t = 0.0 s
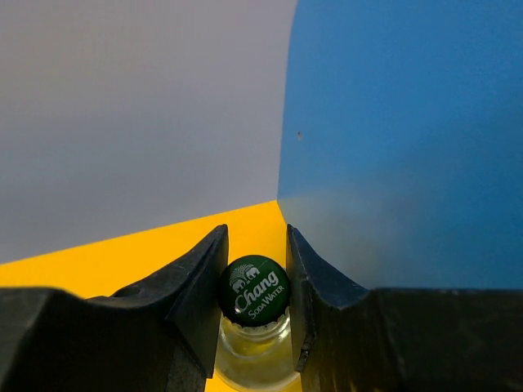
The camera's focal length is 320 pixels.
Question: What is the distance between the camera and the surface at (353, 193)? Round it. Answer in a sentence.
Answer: The camera depth at the surface at (353, 193) is 17 centimeters.

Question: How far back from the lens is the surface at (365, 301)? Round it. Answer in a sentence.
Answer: Relative to the camera, the surface at (365, 301) sits at a depth of 3 centimeters.

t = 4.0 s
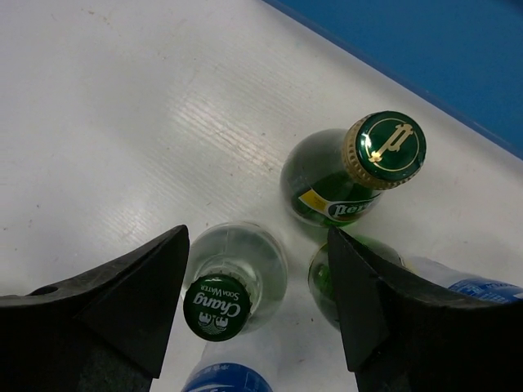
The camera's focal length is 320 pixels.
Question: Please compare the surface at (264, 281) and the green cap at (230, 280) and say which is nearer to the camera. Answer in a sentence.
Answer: Depth-wise, of the surface at (264, 281) and the green cap at (230, 280), the nearer is the green cap at (230, 280).

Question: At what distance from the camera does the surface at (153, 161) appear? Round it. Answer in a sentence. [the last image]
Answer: The estimated depth of the surface at (153, 161) from the camera is 30 centimeters.

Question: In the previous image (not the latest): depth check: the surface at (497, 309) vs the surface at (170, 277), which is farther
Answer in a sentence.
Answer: Out of the surface at (497, 309) and the surface at (170, 277), the one further from the camera is the surface at (170, 277).

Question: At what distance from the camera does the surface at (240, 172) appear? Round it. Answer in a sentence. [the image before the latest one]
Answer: Judging by eye, the surface at (240, 172) is 35 centimeters from the camera.

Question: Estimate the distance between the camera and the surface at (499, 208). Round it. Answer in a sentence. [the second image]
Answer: The photo places the surface at (499, 208) at a depth of 29 centimeters.

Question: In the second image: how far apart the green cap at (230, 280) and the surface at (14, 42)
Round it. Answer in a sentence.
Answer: The vector from the green cap at (230, 280) to the surface at (14, 42) has a length of 34 centimeters.

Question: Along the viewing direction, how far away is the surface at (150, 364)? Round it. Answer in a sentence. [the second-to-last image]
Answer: Seen from the camera, the surface at (150, 364) lies at a depth of 6 centimeters.

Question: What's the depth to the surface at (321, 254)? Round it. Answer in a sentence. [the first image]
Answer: The distance from the camera to the surface at (321, 254) is 24 centimeters.

